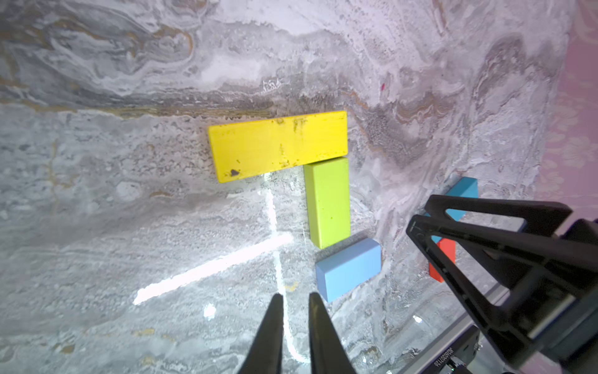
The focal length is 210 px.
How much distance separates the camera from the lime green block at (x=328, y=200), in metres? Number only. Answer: 0.150
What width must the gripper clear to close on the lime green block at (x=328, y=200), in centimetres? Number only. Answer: 3.3
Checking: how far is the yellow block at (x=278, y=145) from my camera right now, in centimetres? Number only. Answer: 12.5
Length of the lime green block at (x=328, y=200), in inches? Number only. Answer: 2.4
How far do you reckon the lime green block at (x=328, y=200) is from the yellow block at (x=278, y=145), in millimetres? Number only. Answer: 53
